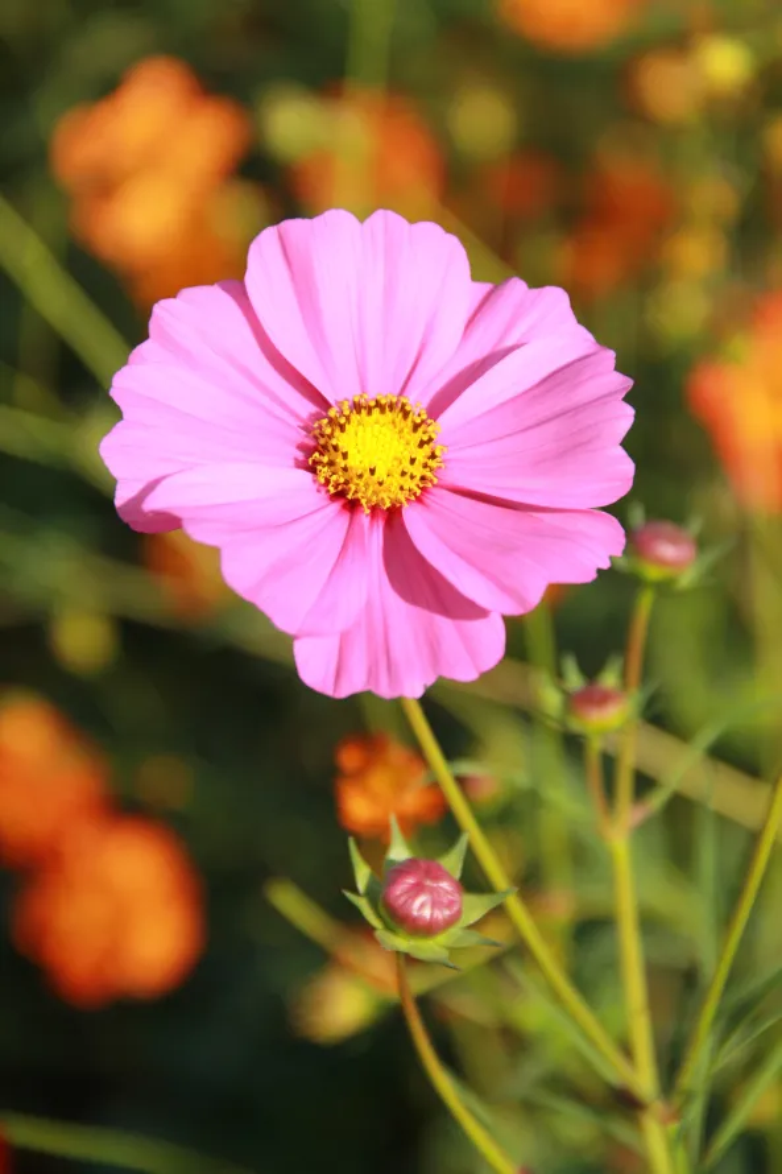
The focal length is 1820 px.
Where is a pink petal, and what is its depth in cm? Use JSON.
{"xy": [203, 399], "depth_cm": 24.1}
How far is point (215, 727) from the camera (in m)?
0.500
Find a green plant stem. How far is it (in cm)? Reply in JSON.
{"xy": [516, 904], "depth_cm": 21.9}
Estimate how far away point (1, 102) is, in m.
0.589
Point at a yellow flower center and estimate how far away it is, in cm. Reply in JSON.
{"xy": [376, 451], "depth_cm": 24.9}
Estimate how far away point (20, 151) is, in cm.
56.8
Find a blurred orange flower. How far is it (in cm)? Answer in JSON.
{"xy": [156, 178], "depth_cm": 44.6}
